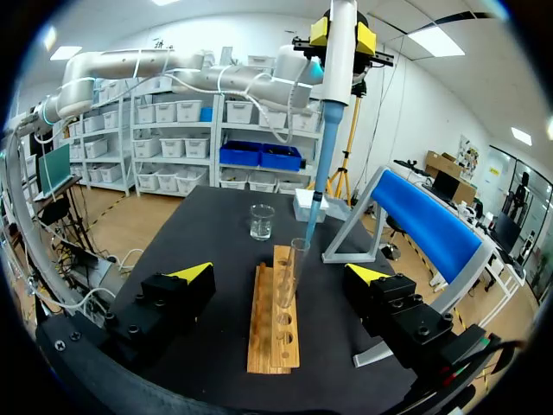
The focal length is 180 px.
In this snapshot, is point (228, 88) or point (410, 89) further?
point (410, 89)

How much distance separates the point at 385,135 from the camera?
225.6cm

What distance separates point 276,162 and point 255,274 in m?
1.538

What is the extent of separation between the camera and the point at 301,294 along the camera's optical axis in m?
0.353

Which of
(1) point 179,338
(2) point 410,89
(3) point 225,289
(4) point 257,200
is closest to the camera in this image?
(1) point 179,338

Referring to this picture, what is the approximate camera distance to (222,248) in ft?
1.468

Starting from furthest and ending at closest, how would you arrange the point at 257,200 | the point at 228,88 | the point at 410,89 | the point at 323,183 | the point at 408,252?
the point at 410,89 → the point at 408,252 → the point at 257,200 → the point at 228,88 → the point at 323,183

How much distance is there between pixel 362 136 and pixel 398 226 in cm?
139.2

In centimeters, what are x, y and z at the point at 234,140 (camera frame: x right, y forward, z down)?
(-59.8, 225.4, -80.8)

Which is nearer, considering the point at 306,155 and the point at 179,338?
the point at 179,338

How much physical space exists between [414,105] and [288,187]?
8.106ft

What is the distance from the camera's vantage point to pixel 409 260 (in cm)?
158.2

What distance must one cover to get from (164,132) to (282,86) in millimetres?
2410

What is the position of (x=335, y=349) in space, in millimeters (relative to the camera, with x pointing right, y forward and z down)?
(99, 235, 263)

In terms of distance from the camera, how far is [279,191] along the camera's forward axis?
2.197m

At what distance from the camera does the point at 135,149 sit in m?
1.653

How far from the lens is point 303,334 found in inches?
10.48

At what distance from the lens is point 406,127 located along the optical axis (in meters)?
2.192

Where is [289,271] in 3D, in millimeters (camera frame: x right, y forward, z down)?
(11, 207, 83)

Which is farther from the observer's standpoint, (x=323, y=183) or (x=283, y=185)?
(x=283, y=185)

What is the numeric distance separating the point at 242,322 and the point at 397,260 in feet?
6.251

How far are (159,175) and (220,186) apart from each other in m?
0.792

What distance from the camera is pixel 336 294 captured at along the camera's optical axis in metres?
0.358
